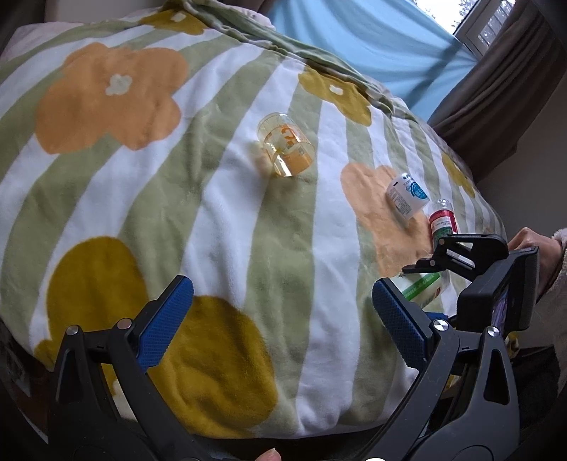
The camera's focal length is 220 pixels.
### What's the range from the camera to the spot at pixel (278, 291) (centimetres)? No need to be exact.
~20 centimetres

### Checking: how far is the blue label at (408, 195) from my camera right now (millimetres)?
~353 millimetres

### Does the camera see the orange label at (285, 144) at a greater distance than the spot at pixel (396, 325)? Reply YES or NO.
YES

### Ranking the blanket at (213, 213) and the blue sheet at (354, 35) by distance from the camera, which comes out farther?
The blue sheet

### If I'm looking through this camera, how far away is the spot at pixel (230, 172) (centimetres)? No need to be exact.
~27 centimetres

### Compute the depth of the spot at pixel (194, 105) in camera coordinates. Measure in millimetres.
~297 millimetres

